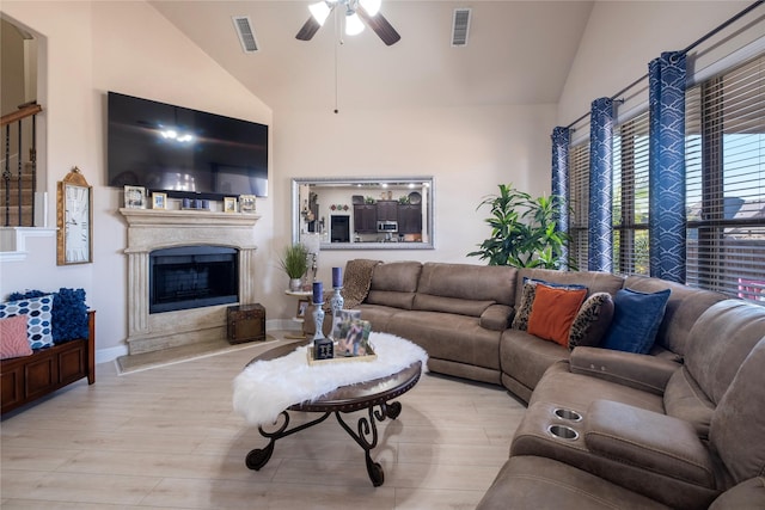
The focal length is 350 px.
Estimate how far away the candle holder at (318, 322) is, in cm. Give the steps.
Endpoints: (318, 303), (319, 339)
Real size ≈ 23.1 cm
Size in the image = √((319 - 318)² + (339 - 303)²) = 36 px
Depth = focal length · real size / size in the image = 350 · 23.1 / 36 = 224.6 cm
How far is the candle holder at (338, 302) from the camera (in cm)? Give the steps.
Endpoints: (333, 288), (336, 314)
Real size ≈ 18.2 cm
Size in the image = √((336 - 333)² + (314 - 288)²) = 26 px
Depth = focal length · real size / size in the image = 350 · 18.2 / 26 = 245.0 cm
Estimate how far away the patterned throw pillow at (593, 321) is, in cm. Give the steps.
Endpoints: (601, 292), (572, 350)
Real size ≈ 42.2 cm
Size in the image = √((601 - 572)² + (350 - 292)²) = 65 px
Depth = focal length · real size / size in the image = 350 · 42.2 / 65 = 227.2 cm
